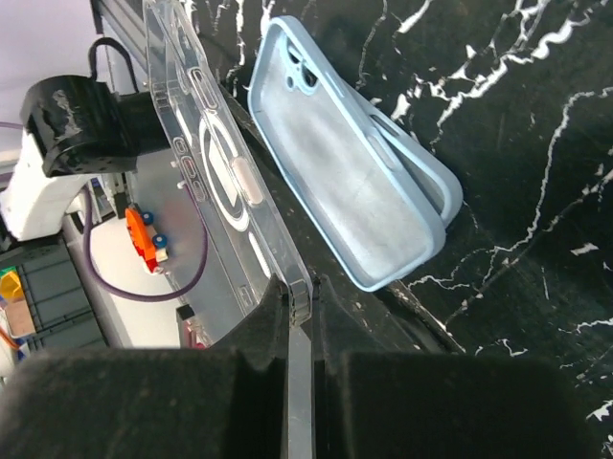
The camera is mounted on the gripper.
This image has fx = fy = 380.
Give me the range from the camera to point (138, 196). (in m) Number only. 0.805
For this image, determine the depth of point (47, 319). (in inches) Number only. 82.6
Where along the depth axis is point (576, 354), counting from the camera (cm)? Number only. 15.5
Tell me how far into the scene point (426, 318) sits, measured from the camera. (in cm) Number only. 22.4
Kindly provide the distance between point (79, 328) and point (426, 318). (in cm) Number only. 238.3
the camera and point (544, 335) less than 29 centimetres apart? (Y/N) Y
